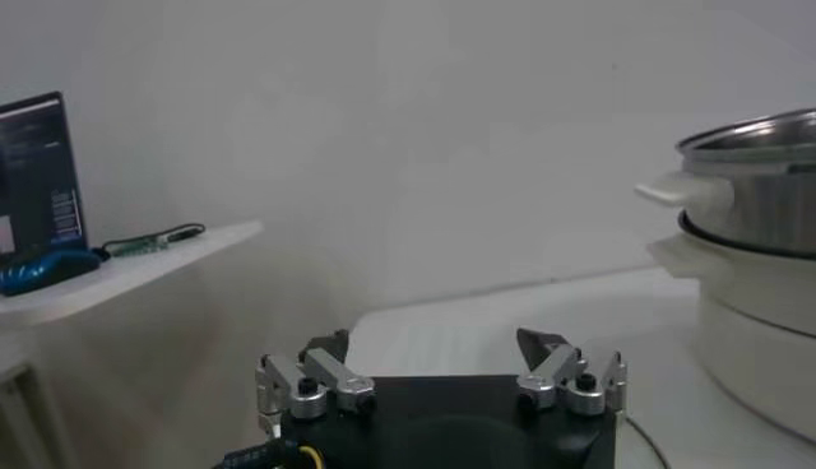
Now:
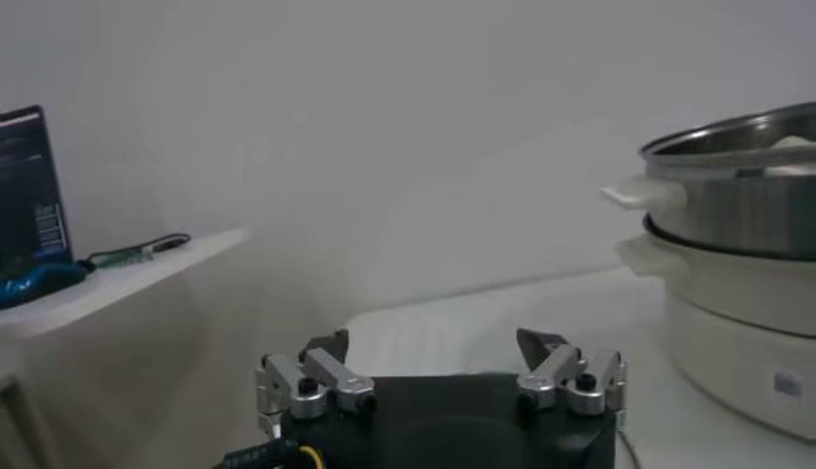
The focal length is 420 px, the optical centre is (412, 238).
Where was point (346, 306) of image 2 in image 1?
[359, 304]
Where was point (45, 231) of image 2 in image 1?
[61, 218]
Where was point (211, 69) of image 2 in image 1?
[229, 59]
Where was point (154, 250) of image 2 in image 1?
[169, 240]
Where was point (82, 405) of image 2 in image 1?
[93, 394]
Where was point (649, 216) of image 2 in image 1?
[685, 214]
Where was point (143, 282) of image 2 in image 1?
[156, 271]
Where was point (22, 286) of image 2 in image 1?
[35, 272]
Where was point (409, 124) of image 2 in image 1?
[429, 118]
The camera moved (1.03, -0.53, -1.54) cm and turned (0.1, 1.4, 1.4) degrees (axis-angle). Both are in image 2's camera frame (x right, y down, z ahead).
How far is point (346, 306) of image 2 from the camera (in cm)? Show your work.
Match in image 1: (359, 304)
Lens distortion: small
Corrected for the turn = (359, 304) rotated by (-0.1, -1.4, -1.4) degrees = (350, 306)
Shift in x = 350 - 346 = 4 px, too small to triangulate
Estimated depth ≈ 79.1 cm
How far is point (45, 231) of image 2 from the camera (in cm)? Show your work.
Match in image 1: (61, 218)
Lens distortion: small
Corrected for the turn = (61, 218) rotated by (-0.1, -1.4, -1.4) degrees = (43, 227)
Shift in y = 227 - 231 = -4 px, too small to triangulate
Estimated depth ≈ 63.1 cm
